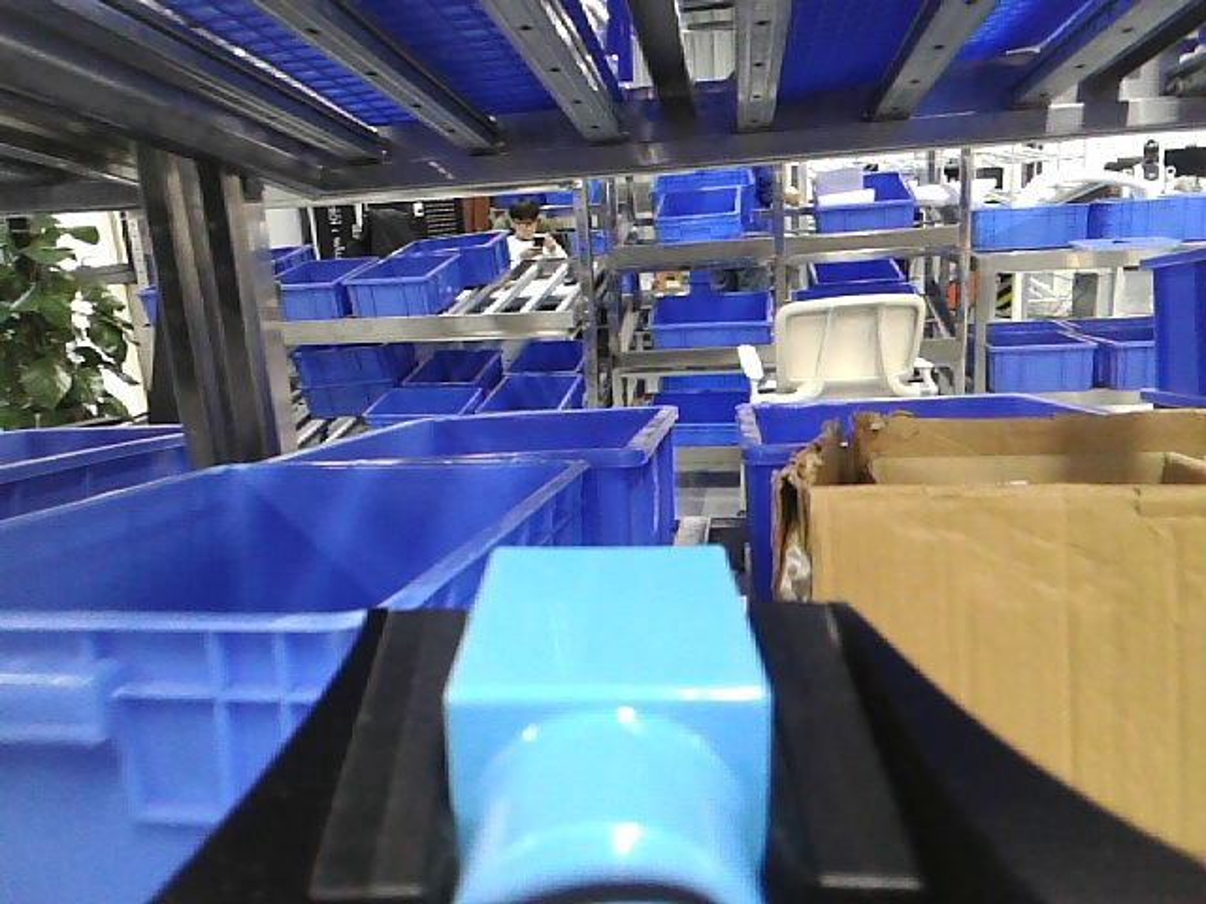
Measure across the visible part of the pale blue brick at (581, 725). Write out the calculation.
Real span ~ 3.0 cm
Opposite edges: (447, 725), (771, 725)
Apparent span = 771 - 447 = 324 px
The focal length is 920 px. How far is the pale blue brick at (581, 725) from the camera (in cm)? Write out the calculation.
Distance = focal length * real span / apparent span = 920 * 3.0 / 324 = 8.5 cm
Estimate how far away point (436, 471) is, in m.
0.753
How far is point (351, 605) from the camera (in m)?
0.773
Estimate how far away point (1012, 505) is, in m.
0.398
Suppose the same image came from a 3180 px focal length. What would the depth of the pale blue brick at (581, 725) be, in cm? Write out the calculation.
Distance = focal length * real span / apparent span = 3180 * 3.0 / 324 = 29.4 cm
